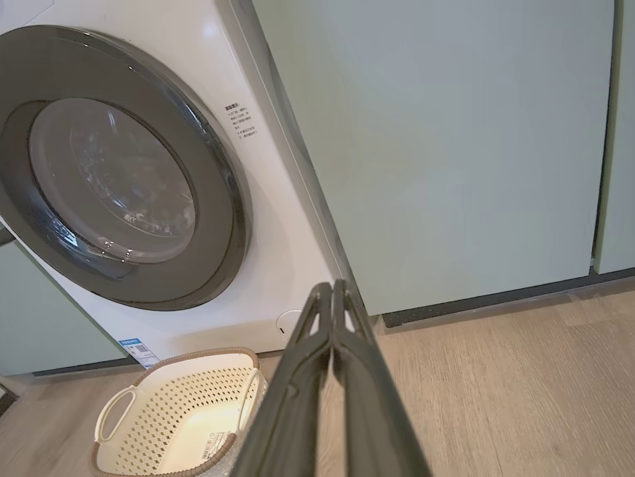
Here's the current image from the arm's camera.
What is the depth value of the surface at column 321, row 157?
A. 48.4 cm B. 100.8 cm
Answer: A
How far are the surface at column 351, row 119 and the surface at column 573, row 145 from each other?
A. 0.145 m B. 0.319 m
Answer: B
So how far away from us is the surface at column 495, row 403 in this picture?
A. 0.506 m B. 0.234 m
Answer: A
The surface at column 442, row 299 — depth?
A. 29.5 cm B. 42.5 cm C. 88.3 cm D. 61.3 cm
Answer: D
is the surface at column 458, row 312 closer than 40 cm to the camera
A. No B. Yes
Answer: A
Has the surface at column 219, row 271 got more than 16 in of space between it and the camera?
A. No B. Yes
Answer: B
